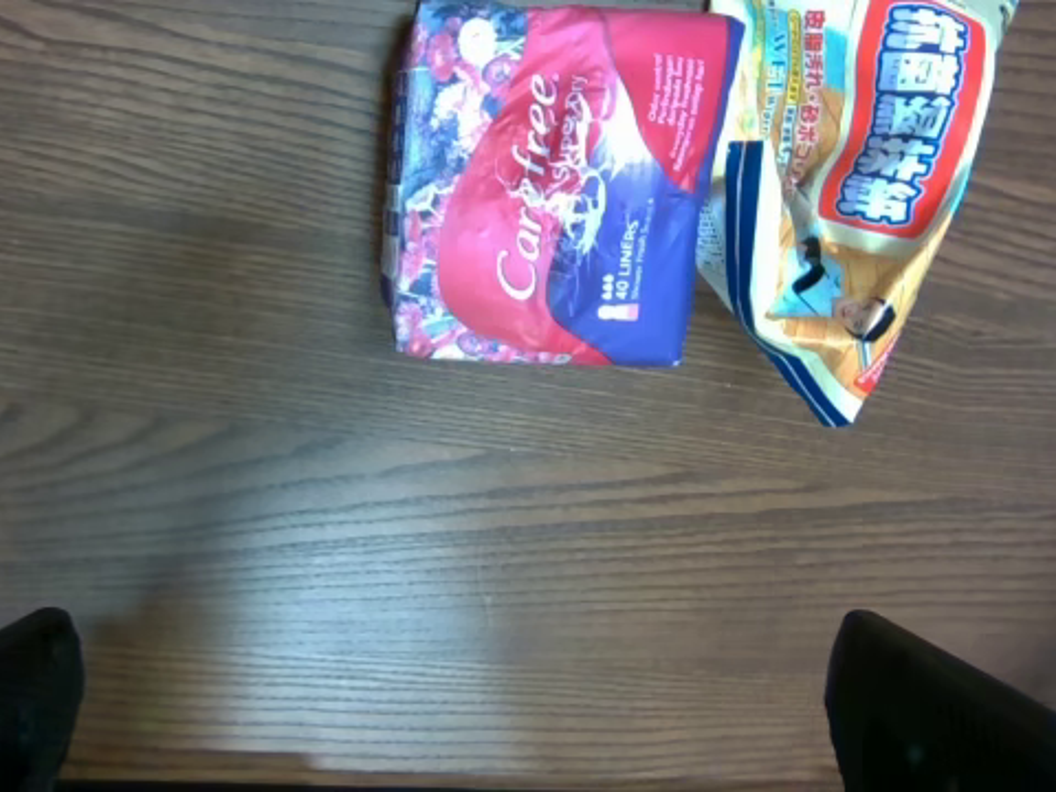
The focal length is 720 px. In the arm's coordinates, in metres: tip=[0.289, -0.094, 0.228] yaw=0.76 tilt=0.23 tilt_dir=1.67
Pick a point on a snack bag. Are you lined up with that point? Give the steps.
Snack bag: at (859, 102)
Spot straight below the gripper: (366, 331)
Error right in the image ≈ 0.187 m
Error up in the image ≈ 0.095 m
Image right, in the arm's axes = (cos(yaw), sin(yaw)) = (cos(0.76), sin(0.76)) = (0.725, 0.689)
Image up, in the arm's axes = (-sin(yaw), cos(yaw)) = (-0.689, 0.725)
Move = error right × image right + error up × image up = 0.187 × (0.725, 0.689) + 0.095 × (-0.689, 0.725) = (0.070, 0.198) m
Goal = tip + move = (0.289, -0.094) + (0.070, 0.198) = (0.359, 0.104) m
Length of the move = √(0.070² + 0.198²) = 0.210 m
Lined up (within 0.02 m)? 0.210 ≥ 0.02, so no
